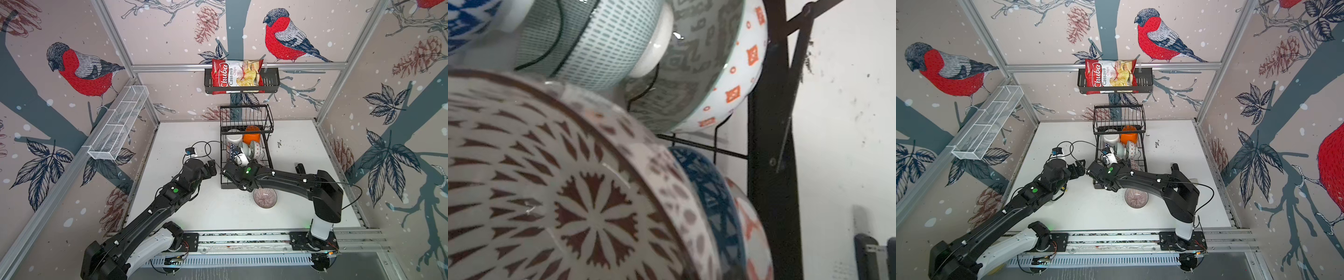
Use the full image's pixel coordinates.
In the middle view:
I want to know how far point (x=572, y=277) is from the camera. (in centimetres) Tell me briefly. The depth of point (x=572, y=277) is 15 centimetres.
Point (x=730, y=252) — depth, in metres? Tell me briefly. Point (x=730, y=252) lies at roughly 0.15 metres from the camera.
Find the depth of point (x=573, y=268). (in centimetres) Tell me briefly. The depth of point (x=573, y=268) is 15 centimetres.
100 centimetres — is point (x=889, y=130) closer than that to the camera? yes
